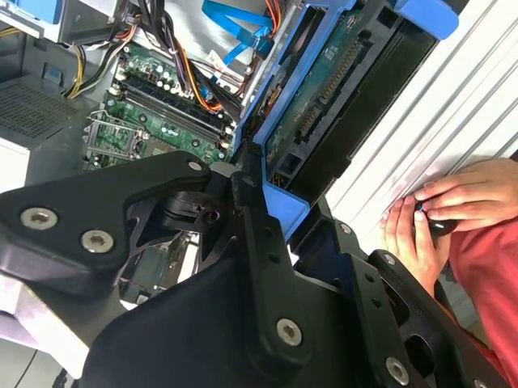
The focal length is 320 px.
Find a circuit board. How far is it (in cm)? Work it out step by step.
Position in the image: (342, 48)
Edge pixels: (267, 172), (361, 17)
Size in pixels = sqrt((361 - 267)**2 + (172 - 17)**2) = 181 px
Actual size ~ 6.5 cm
Distance from the camera = focal length * actual size / size in pixels = 320 * 6.5 / 181 = 11.5 cm
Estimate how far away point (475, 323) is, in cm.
191.6
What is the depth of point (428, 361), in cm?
9.4
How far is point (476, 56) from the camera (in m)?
0.402
